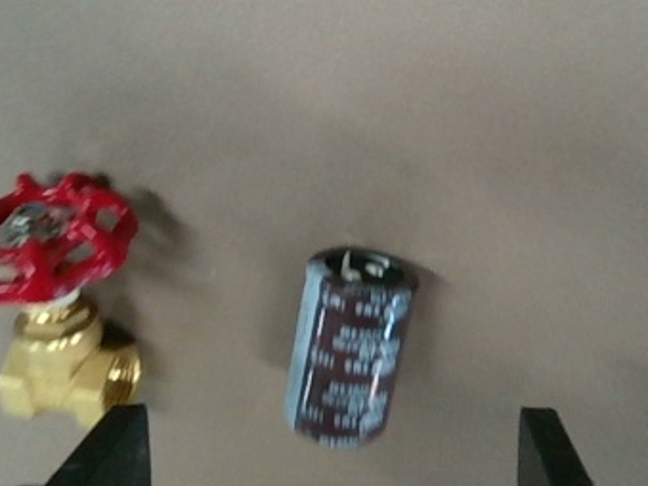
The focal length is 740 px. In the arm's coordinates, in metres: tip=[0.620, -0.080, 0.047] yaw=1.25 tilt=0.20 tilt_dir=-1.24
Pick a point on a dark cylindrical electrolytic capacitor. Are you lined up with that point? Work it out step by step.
Dark cylindrical electrolytic capacitor: pixel (358, 297)
Going straight down, the gripper lands at: (356, 394)
Offset right in the image: about 0.002 m
Offset up in the image: about 0.027 m
Image right, in the arm's axes = (cos(yaw), sin(yaw)) = (cos(1.25), sin(1.25)) = (0.315, 0.949)
Image up, in the arm's axes = (-sin(yaw), cos(yaw)) = (-0.949, 0.315)
Move = offset right * image right + offset up * image up = 0.002 * (0.315, 0.949) + 0.027 * (-0.949, 0.315) = (-0.025, 0.010) m
New position = tip + move = (0.620, -0.080) + (-0.025, 0.010) = (0.595, -0.070) m
Distance to move = sqrt((-0.025)^2 + 0.010^2) = 0.027 m
Lined up (within 0.02 m)? 0.027 >= 0.02, so no
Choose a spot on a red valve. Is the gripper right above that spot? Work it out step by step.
Red valve: pixel (39, 243)
Going straight down, the gripper lands at: (356, 394)
Offset right in the image: about -0.077 m
Offset up in the image: about 0.043 m
Image right, in the arm's axes = (cos(yaw), sin(yaw)) = (cos(1.25), sin(1.25)) = (0.315, 0.949)
Image up, in the arm's axes = (-sin(yaw), cos(yaw)) = (-0.949, 0.315)
Move = offset right * image right + offset up * image up = -0.077 * (0.315, 0.949) + 0.043 * (-0.949, 0.315) = (-0.065, -0.060) m
New position = tip + move = (0.620, -0.080) + (-0.065, -0.060) = (0.555, -0.140) m
Distance to move = sqrt((-0.065)^2 + (-0.060)^2) = 0.088 m
Lined up (within 0.02 m)? 0.088 >= 0.02, so no
